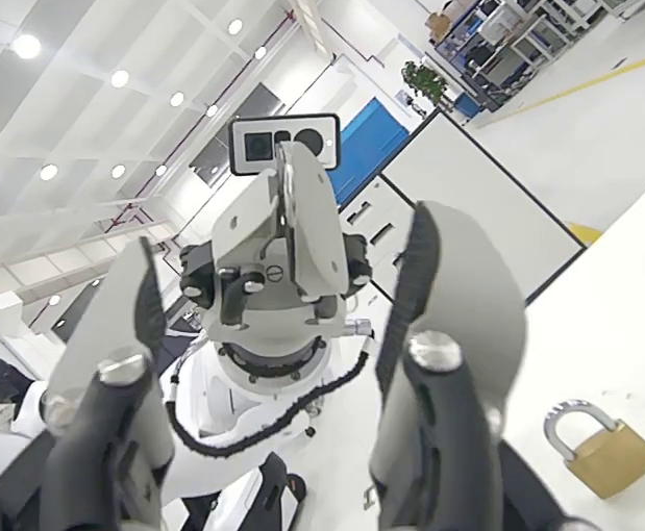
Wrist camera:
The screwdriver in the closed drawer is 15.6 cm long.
Question: Depth check: which is nearer the camera, the spot at (615, 401) or the spot at (633, 61)?
Answer: The nearer one is the spot at (615, 401).

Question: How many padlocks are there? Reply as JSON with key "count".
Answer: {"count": 1}

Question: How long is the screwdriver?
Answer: 15.6 cm

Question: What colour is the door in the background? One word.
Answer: Blue

Question: Nearer to camera: the brass padlock at (599, 450), or the spot at (159, 134)?
Answer: That's the brass padlock at (599, 450).

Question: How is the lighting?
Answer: The scene is brightly lit, with white ceiling lights overhead.

Question: How far off is the spot at (616, 529) from whoever took this picture?
Answer: Roughly 1.0ft.

